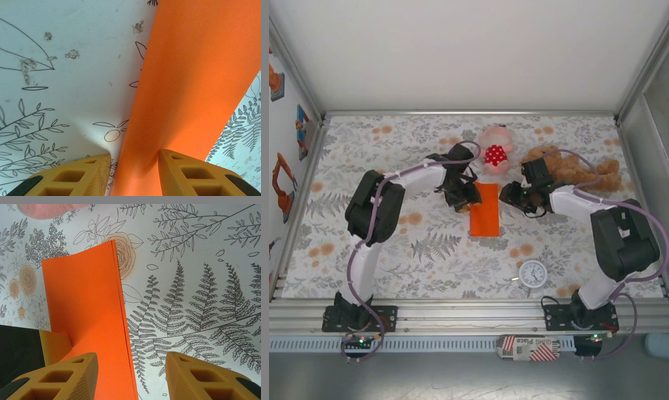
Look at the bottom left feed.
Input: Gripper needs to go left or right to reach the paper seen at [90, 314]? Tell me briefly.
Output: To reach the paper seen at [90, 314], the hand has to go left.
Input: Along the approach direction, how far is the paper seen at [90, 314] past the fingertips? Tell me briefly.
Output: The gripper's remaining advance to be level with the paper seen at [90, 314] is 70 mm.
